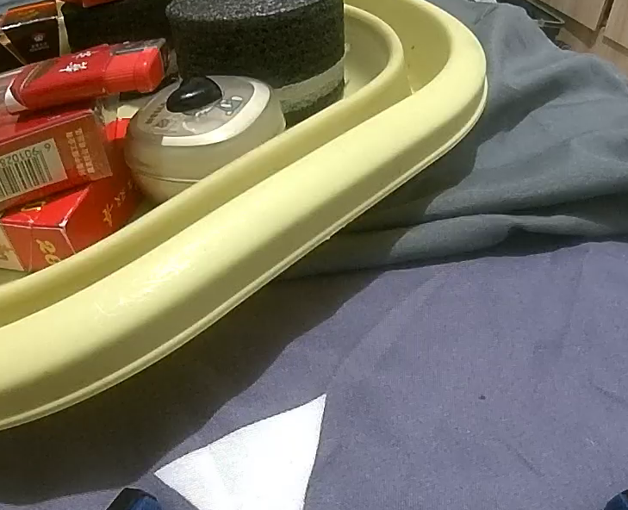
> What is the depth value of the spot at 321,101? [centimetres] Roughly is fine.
20
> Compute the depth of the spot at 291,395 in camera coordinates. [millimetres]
128
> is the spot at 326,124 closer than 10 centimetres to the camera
no
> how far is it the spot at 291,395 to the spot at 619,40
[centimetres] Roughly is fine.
169
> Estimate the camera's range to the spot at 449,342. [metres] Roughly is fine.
0.14
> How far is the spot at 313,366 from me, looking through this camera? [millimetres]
134
